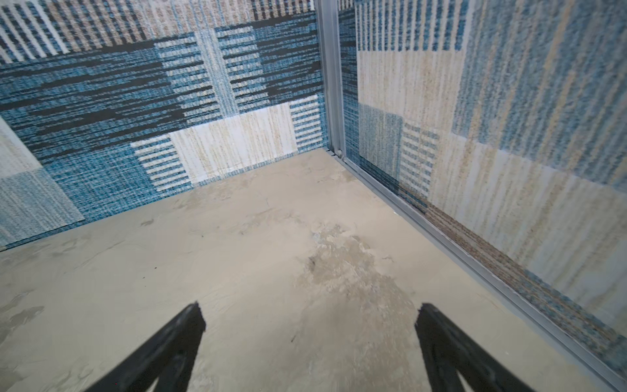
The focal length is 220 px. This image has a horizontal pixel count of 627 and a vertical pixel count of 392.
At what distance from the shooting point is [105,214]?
1.510 feet

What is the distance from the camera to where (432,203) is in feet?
1.10

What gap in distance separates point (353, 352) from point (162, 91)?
0.49m

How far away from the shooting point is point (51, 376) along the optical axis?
21.2cm

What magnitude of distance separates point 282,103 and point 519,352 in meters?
0.50

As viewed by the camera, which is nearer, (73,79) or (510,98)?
(510,98)

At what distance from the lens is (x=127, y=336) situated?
0.23 metres

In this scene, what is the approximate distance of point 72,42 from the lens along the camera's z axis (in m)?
0.34

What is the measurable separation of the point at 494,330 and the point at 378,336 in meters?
0.10

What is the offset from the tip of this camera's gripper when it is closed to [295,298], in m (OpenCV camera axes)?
(-0.015, 0.056, 0.145)

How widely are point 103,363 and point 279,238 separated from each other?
209 mm

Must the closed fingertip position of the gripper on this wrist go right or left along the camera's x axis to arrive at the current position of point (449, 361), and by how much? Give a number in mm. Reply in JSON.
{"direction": "right", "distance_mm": 48}

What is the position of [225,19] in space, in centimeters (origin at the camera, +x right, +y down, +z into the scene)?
(-15.3, -29.3, 39.8)

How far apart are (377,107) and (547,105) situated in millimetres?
237

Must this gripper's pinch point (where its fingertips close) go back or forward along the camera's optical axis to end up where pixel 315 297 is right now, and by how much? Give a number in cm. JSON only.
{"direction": "forward", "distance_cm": 14.3}

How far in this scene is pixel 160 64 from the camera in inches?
15.49

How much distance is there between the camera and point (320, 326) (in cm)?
21.2

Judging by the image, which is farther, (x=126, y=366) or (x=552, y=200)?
(x=552, y=200)

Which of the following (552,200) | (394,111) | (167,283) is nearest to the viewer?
(552,200)

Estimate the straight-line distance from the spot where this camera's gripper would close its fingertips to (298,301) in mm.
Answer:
154

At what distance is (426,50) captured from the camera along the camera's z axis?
0.27m

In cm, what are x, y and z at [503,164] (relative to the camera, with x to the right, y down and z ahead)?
(20.0, -2.8, 22.8)

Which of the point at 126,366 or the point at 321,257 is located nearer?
the point at 126,366

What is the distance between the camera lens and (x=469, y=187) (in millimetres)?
271

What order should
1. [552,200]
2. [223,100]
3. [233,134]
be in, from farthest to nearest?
1. [233,134]
2. [223,100]
3. [552,200]

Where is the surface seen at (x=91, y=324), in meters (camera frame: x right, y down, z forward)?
(-0.247, 0.139, 0.249)

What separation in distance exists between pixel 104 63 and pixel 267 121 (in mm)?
285
